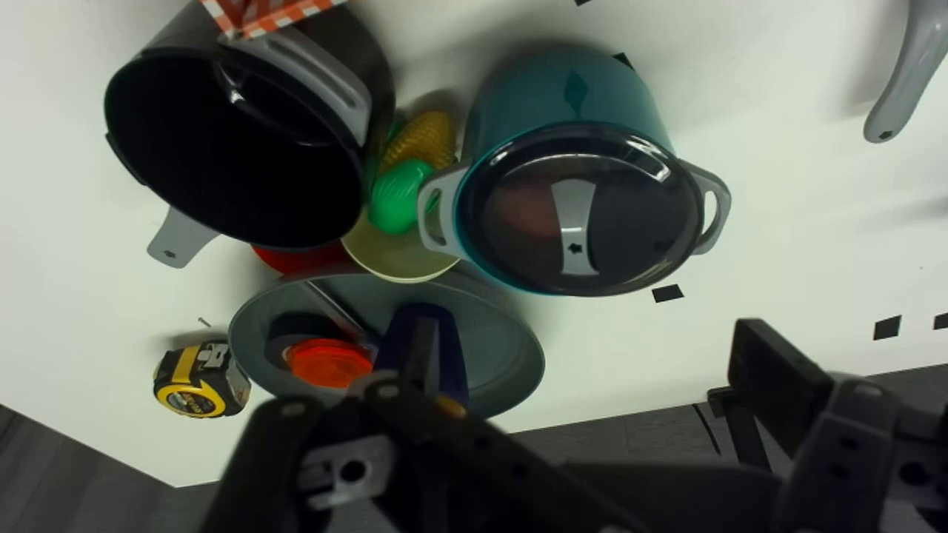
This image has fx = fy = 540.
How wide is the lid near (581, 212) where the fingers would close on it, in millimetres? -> Looks like 112 millimetres.
